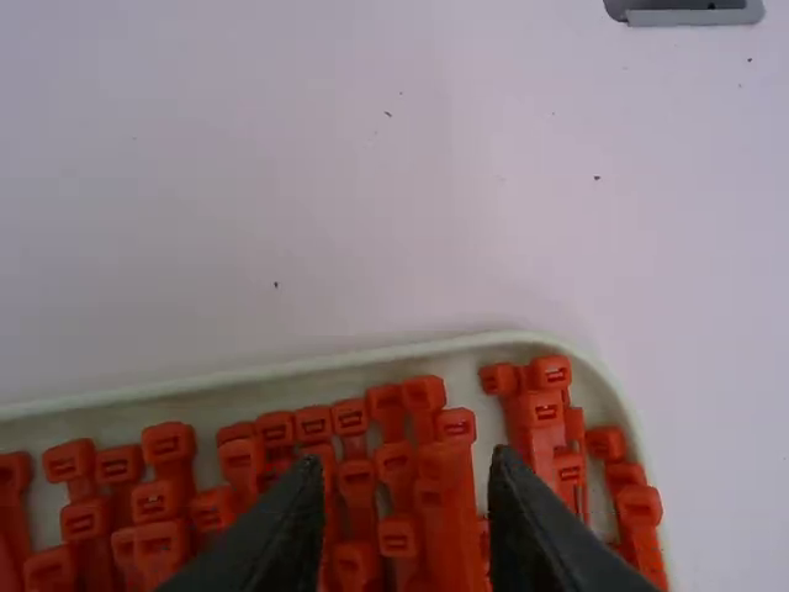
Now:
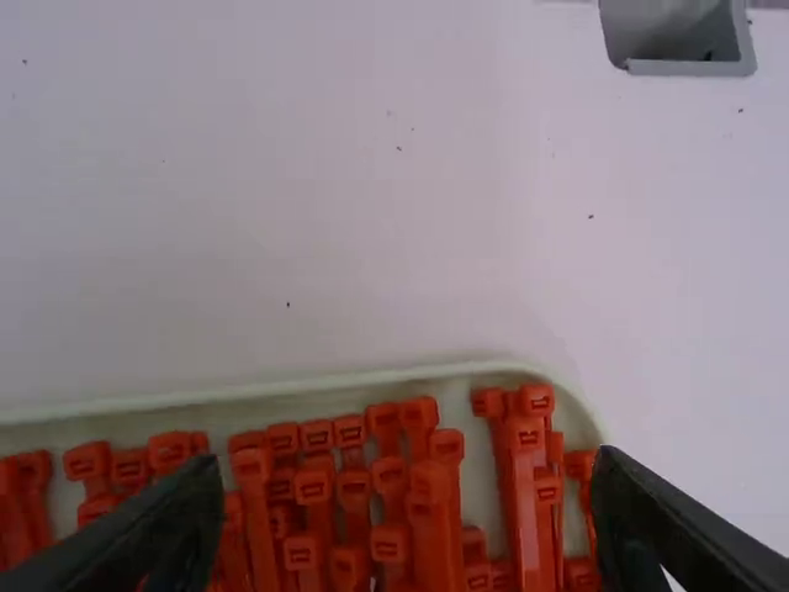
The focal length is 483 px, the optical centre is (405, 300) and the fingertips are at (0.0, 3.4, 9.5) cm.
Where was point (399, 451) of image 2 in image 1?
[405, 435]
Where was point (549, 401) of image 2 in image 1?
[565, 373]
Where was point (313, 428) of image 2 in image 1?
[309, 416]
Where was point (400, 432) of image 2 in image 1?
[404, 414]
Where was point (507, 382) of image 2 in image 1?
[518, 355]
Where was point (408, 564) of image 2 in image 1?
[420, 558]
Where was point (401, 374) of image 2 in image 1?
[400, 351]
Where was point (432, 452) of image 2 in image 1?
[440, 434]
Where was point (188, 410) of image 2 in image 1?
[173, 400]
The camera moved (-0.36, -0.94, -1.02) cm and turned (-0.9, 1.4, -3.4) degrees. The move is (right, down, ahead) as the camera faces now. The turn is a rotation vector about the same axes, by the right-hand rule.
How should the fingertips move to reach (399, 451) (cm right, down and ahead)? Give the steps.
In image 1: (405, 435)
Lens distortion: small
With the camera's turn undone = (405, 435) rotated by (0.9, -1.4, 3.4) degrees = (385, 426)
Disparity in y = 426 − 451 = -25 px
Pixels from centre = 426 − 300 = 126 px
Depth = (focal length × move down − pixels from centre × move ahead) ÷ disparity = (483 × (-0.94) − 126 × (-1.02)) ÷ (-25) = (-454.02 − (-128.52)) ÷ (-25) = -325.5 ÷ (-25) = 13.0 cm
Right of the camera = (x − centre x) × depth ÷ focal length = (399 − 405) × 13.0 ÷ 483 = -0.2 cm
Down from the camera = (y − centre y) × depth ÷ focal length = (451 − 300) × 13.0 ÷ 483 = 4.1 cm
Offset = (right, down, depth) − fingertips = (-0.2, 4.1, 13.0) − (0.0, 3.4, 9.5) = (-0.2, 0.7, 3.5) cm
Between the fingers? no
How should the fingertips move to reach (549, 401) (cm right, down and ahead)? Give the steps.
In image 1: (565, 373)
Lens distortion: small
With the camera's turn undone = (565, 373) rotated by (0.9, -1.4, 3.4) degrees = (547, 374)
Disparity in y = 374 − 401 = -27 px
Pixels from centre = 374 − 300 = 74 px
Depth = (focal length × move down − pixels from centre × move ahead) ÷ disparity = (483 × (-0.94) − 74 × (-1.02)) ÷ (-27) = (-454.02 − (-75.48)) ÷ (-27) = -378.54 ÷ (-27) = 14.0 cm
Right of the camera = (x − centre x) × depth ÷ focal length = (549 − 405) × 14.0 ÷ 483 = 4.2 cm
Down from the camera = (y − centre y) × depth ÷ focal length = (401 − 300) × 14.0 ÷ 483 = 2.9 cm
Offset = (right, down, depth) − fingertips = (4.2, 2.9, 14.0) − (0.0, 3.4, 9.5) = (4.2, -0.5, 4.5) cm
Between the fingers? no
